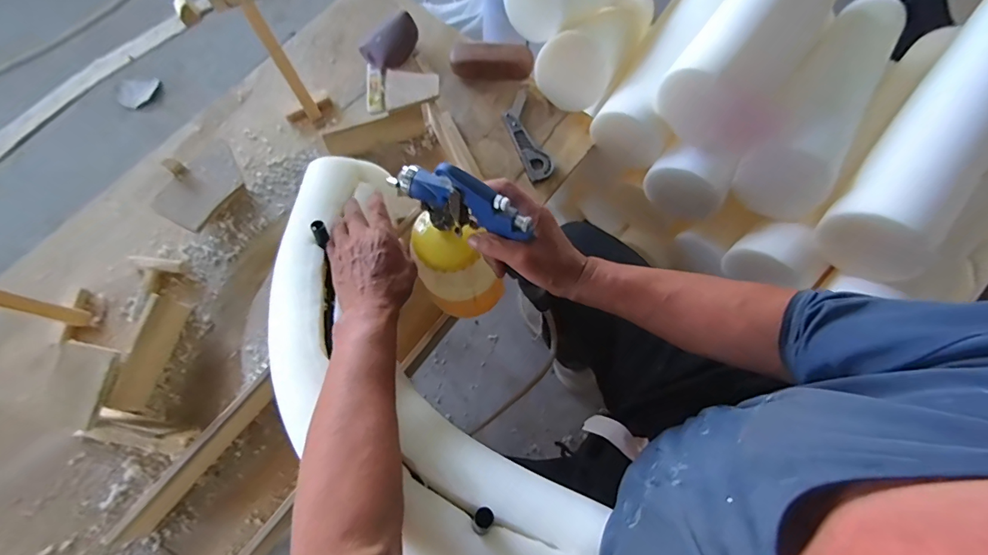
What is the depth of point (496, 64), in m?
0.847
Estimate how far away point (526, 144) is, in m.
0.804
